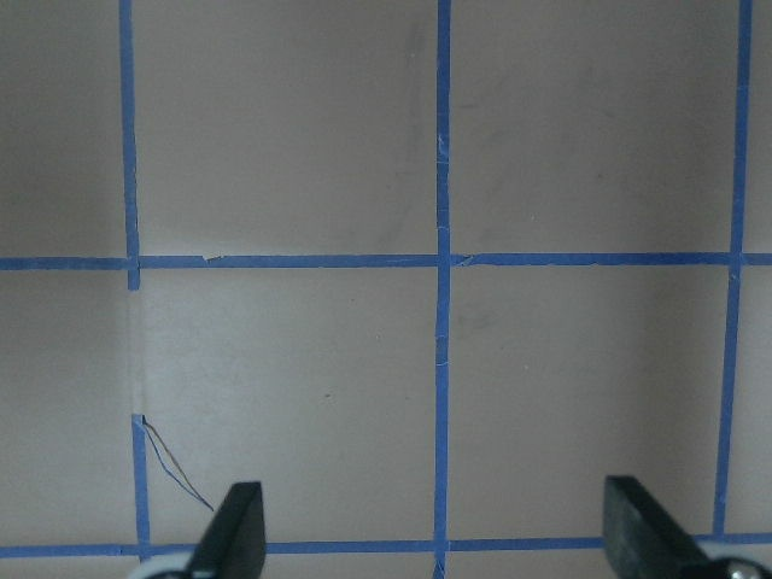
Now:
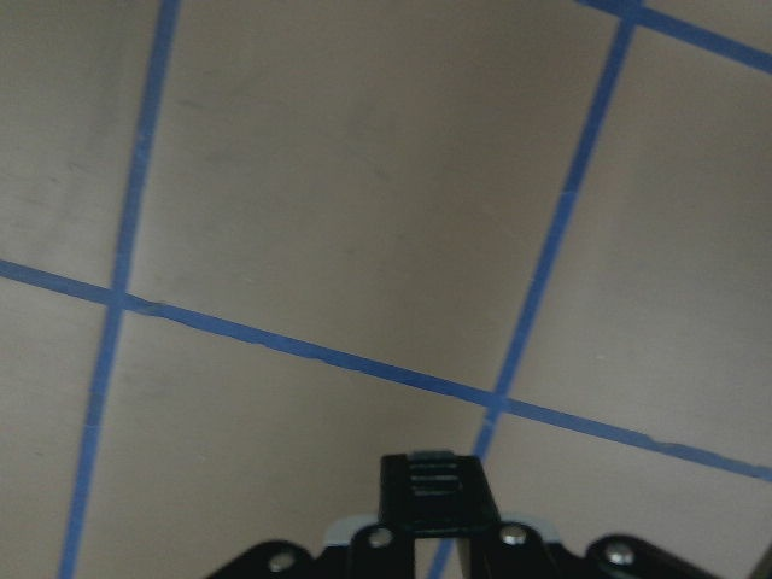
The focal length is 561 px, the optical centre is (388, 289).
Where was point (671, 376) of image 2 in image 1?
out of view
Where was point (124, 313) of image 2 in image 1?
[451, 268]
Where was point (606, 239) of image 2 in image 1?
out of view
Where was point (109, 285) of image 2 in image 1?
[436, 251]
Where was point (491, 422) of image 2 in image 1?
[736, 277]
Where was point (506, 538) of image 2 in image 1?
on the gripper
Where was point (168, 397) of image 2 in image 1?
[494, 324]
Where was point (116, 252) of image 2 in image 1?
[437, 225]
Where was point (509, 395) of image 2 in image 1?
[743, 250]
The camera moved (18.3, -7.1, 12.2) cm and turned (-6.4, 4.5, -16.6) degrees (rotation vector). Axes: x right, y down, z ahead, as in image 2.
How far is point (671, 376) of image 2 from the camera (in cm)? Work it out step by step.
In image 1: out of view, so can't triangulate
Estimated depth ≈ 36.1 cm
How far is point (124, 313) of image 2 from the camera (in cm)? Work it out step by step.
In image 1: (451, 268)
Lens distortion: small
Corrected for the turn = (451, 268) rotated by (6.4, -4.5, 16.6) degrees = (420, 219)
Shift in x = 420 - 124 = 296 px
Pixels from centre = 420 - 388 = 32 px
Depth = (focal length · move right - pixels from centre · move ahead) / shift = (561 · 18.3 - 32 · 12.2) / 296 = (10266.3 - 390.4) / 296 = 9875.9 / 296 = 33.4 cm
